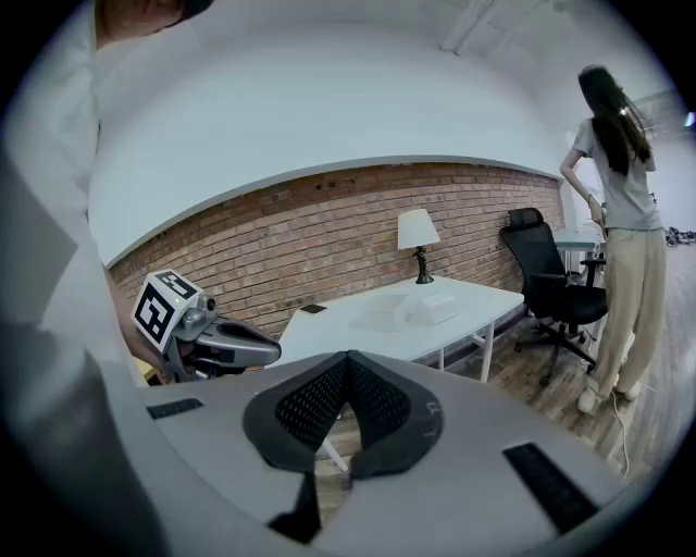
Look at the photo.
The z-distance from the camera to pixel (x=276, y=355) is 0.190 metres.
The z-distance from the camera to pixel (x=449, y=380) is 0.061 metres.
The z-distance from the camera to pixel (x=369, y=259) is 0.911 metres.
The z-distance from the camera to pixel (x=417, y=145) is 0.735 metres.
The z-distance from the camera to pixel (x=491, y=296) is 0.451 metres.
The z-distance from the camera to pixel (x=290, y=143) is 0.658 metres.
